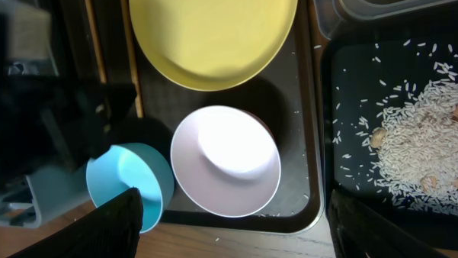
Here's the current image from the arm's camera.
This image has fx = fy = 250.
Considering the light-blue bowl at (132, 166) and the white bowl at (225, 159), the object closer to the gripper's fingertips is the white bowl.
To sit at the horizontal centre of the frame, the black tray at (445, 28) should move left.
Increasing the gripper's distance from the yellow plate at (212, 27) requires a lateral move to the right.
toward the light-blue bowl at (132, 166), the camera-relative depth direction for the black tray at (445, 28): farther
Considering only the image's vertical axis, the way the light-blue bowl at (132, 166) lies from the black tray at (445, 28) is down.
